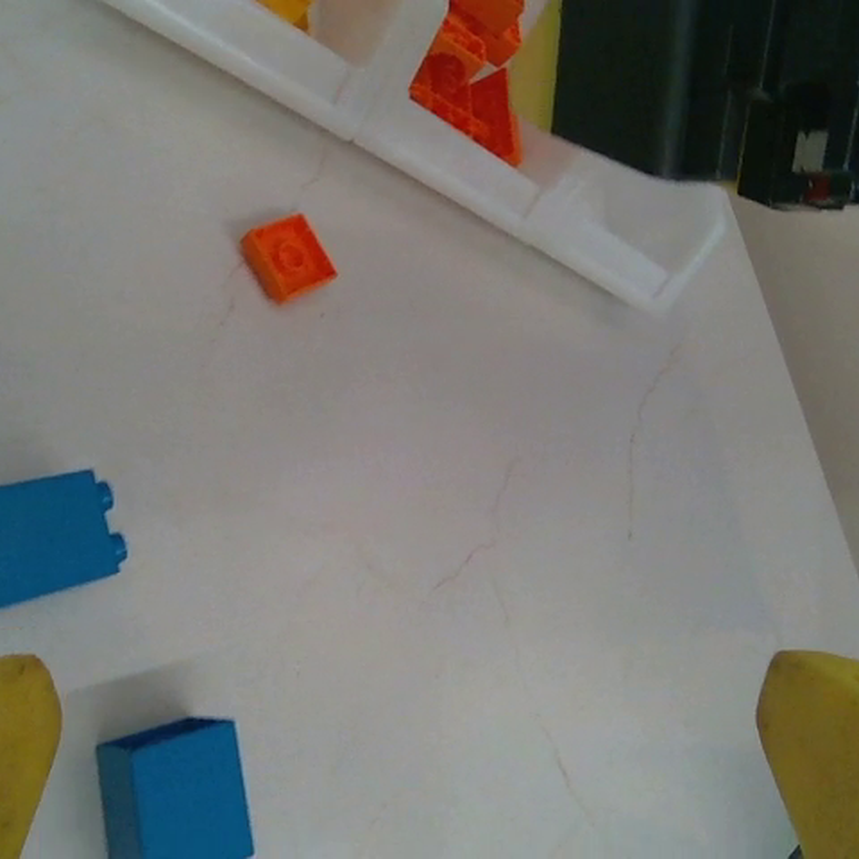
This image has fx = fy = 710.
Operator: In a left-to-right mirrored copy of this picture, which half holds the part of the white tray seen at [641, 249]: left or right?
Robot: left
Operator: Which direction, left or right, in the camera's frame, would you tell someone to slide the gripper so it sits level with the blue brick seen at [172, 788] side to side?
Robot: left
Operator: Would pulling the blue brick seen at [172, 788] to the right bring it closer to the centre of the photo?
Robot: yes
